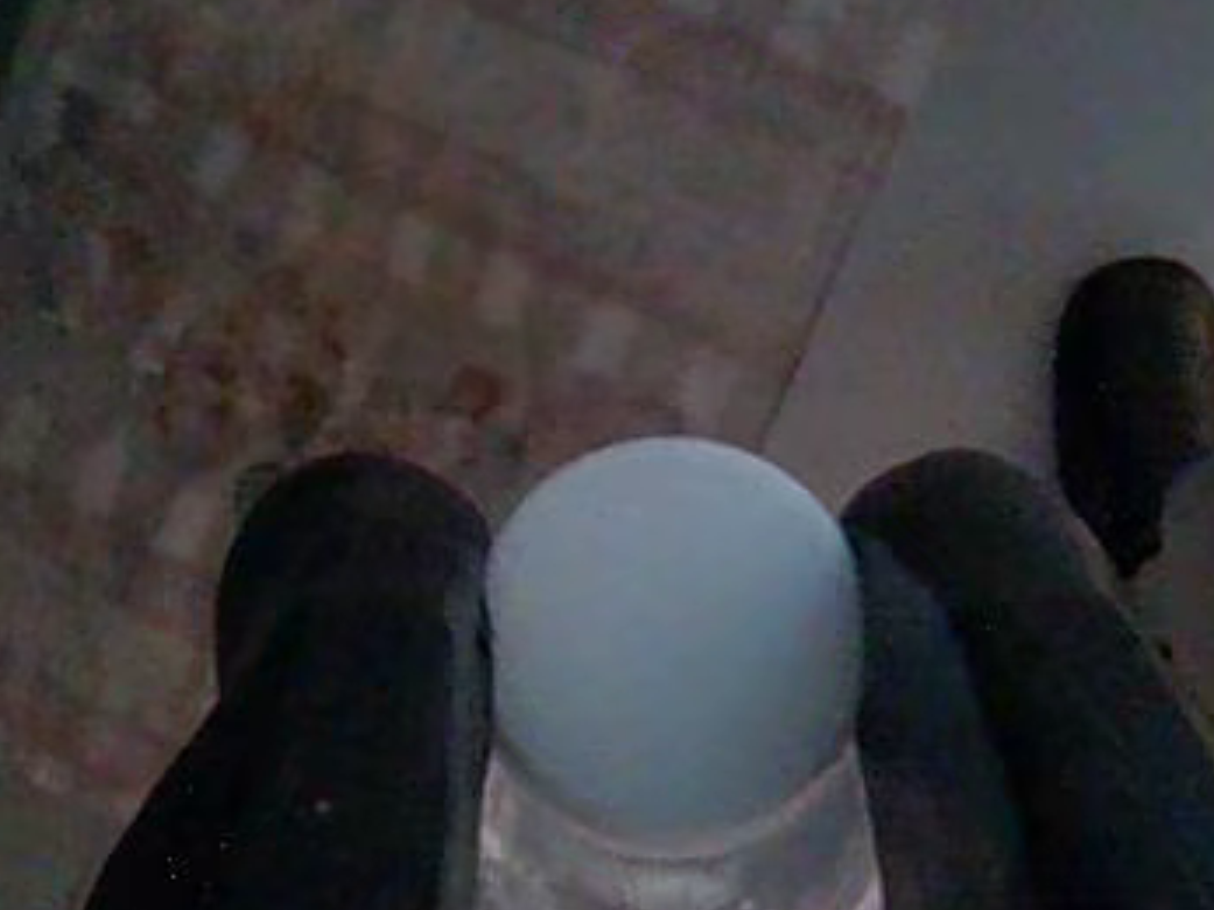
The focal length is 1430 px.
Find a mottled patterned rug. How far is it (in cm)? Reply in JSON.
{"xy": [498, 43], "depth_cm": 65.6}
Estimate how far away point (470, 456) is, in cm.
68.8
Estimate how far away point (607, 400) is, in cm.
66.8
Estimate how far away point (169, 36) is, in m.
0.695
